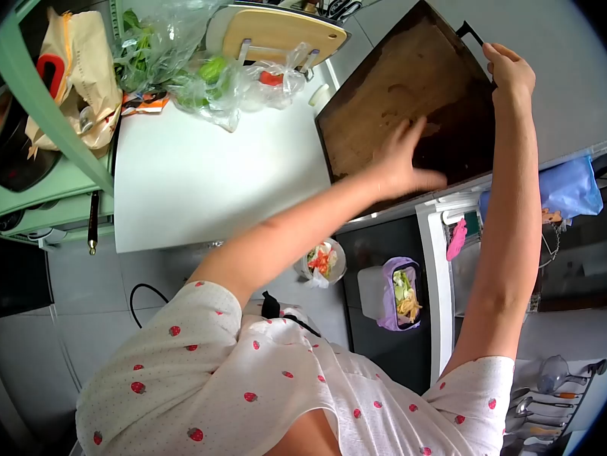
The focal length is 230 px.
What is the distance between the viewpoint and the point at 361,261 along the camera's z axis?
1.248 m

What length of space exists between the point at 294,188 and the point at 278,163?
7.3 centimetres

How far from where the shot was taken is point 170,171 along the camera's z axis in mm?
427

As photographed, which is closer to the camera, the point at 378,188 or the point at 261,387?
the point at 261,387

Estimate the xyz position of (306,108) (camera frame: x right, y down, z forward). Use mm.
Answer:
(11, -336, 595)

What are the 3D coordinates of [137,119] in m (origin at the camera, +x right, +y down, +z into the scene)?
(-0.383, -0.253, 0.396)

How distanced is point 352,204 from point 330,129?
350 mm

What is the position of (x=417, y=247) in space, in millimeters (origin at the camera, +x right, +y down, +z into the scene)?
(431, 72, 806)

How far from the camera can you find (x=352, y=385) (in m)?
0.188

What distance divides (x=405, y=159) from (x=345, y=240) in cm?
107.1

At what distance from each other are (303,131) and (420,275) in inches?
26.30

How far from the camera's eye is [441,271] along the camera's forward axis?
73.5cm

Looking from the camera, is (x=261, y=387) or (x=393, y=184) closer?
(x=261, y=387)

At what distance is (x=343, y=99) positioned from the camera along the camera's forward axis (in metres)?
0.470

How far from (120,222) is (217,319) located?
0.364m

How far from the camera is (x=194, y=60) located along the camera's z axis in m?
0.378

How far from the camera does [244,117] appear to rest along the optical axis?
1.707 ft

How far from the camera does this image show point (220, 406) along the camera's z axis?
116 mm

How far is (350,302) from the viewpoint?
132.6cm

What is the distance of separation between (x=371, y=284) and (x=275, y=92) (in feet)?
2.462
